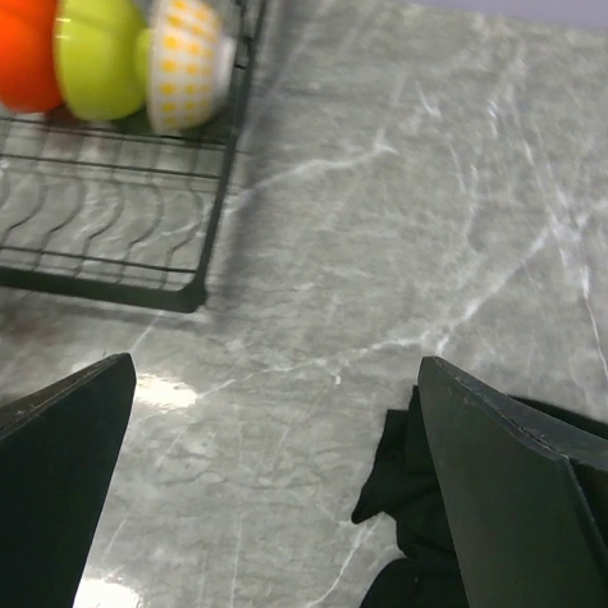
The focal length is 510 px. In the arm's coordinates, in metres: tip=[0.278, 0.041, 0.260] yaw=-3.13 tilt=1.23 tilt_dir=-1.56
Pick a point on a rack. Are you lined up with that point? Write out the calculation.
Rack: at (55, 204)
Where the gripper would land if lowered straight down: (292, 442)
Gap right in the picture ≈ -0.217 m
Gap up in the picture ≈ 0.209 m
Picture right, in the arm's axes = (cos(yaw), sin(yaw)) = (cos(-3.13), sin(-3.13)) = (-1.000, -0.012)
Picture up, in the arm's axes = (-sin(yaw), cos(yaw)) = (0.012, -1.000)
Move = gap right * picture right + gap up * picture up = -0.217 * (-1.000, -0.012) + 0.209 * (0.012, -1.000) = (0.220, -0.206) m
Target = tip + move = (0.278, 0.041) + (0.220, -0.206) = (0.498, -0.165) m
Length of the move = sqrt(0.220^2 + (-0.206)^2) = 0.301 m
Lined up (within 0.02 m)? 0.301 >= 0.02, so no
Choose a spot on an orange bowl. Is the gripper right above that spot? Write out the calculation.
Orange bowl: at (21, 24)
Where the gripper would land if lowered straight down: (292, 442)
Gap right in the picture ≈ -0.210 m
Gap up in the picture ≈ 0.304 m
Picture right, in the arm's axes = (cos(yaw), sin(yaw)) = (cos(-3.13), sin(-3.13)) = (-1.000, -0.012)
Picture up, in the arm's axes = (-sin(yaw), cos(yaw)) = (0.012, -1.000)
Move = gap right * picture right + gap up * picture up = -0.210 * (-1.000, -0.012) + 0.304 * (0.012, -1.000) = (0.214, -0.301) m
Target = tip + move = (0.278, 0.041) + (0.214, -0.301) = (0.492, -0.260) m
Length of the move = sqrt(0.214^2 + (-0.301)^2) = 0.369 m
Lined up (within 0.02 m)? 0.369 >= 0.02, so no
